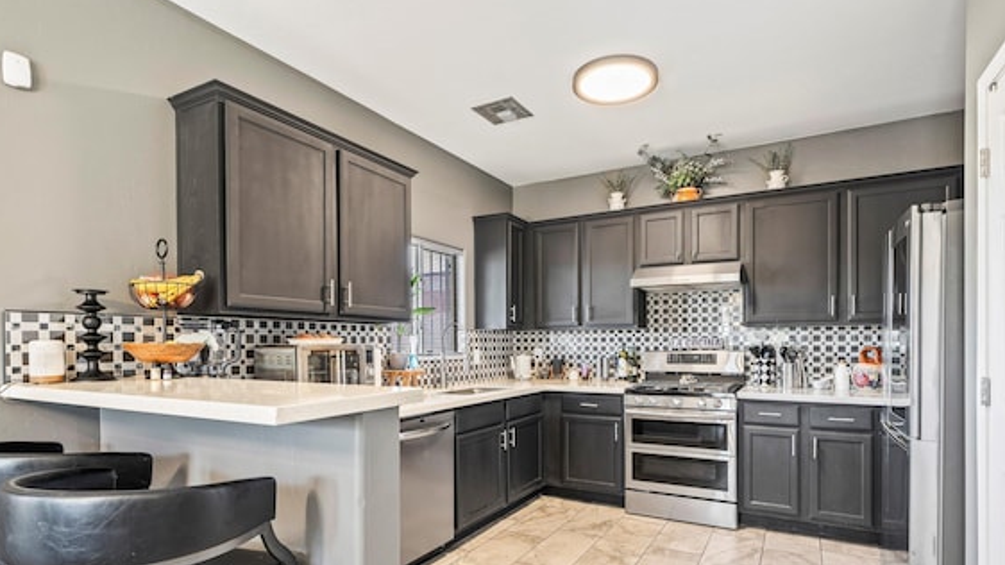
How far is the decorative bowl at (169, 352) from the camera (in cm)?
201.8
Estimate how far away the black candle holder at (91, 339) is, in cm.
201.8
